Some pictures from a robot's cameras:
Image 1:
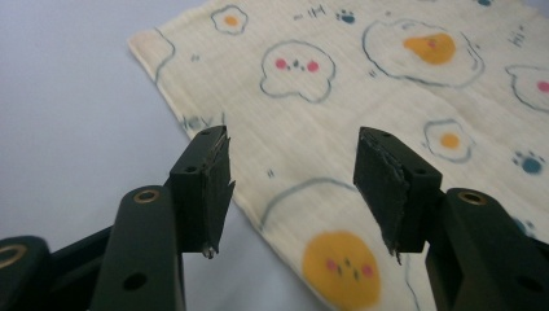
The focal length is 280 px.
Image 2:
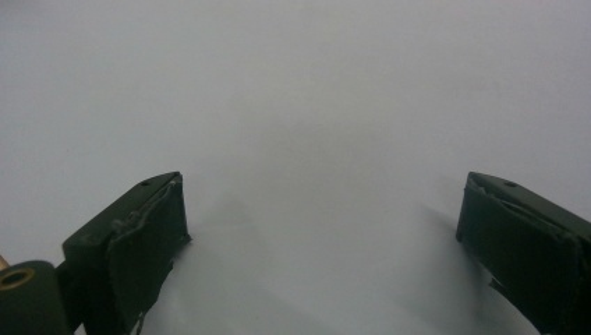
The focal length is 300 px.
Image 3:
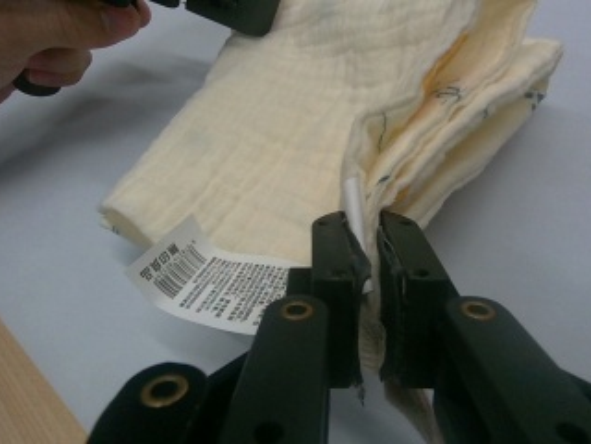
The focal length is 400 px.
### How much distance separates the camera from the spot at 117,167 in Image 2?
Approximately 118 mm

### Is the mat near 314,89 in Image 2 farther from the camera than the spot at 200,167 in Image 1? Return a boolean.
True

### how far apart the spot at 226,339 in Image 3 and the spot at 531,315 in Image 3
Approximately 106 mm

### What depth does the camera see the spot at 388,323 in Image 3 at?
Approximately 80 mm

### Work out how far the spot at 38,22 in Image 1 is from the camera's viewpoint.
Approximately 199 mm

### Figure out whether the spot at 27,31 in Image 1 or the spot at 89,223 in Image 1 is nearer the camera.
The spot at 89,223 in Image 1

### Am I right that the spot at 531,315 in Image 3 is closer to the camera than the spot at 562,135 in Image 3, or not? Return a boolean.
True

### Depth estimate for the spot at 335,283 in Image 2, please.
Approximately 96 mm

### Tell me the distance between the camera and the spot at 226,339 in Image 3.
Approximately 152 mm

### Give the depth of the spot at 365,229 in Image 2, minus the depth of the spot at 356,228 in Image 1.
-40 mm

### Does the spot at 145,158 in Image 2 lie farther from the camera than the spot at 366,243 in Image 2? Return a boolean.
True

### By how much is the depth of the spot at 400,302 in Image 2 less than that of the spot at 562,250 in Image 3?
37 mm

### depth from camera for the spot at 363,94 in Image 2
Approximately 137 mm

